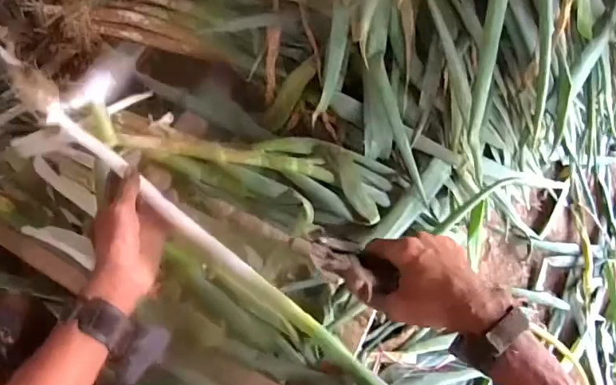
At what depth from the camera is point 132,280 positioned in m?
0.443

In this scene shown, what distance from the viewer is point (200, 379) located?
561 mm

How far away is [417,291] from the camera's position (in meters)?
0.440

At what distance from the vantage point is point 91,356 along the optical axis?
1.301 feet

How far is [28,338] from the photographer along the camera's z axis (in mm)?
408

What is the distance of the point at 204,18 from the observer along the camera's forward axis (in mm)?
701

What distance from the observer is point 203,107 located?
0.726 metres

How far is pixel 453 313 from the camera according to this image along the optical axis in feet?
1.360

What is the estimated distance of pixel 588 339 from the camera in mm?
952
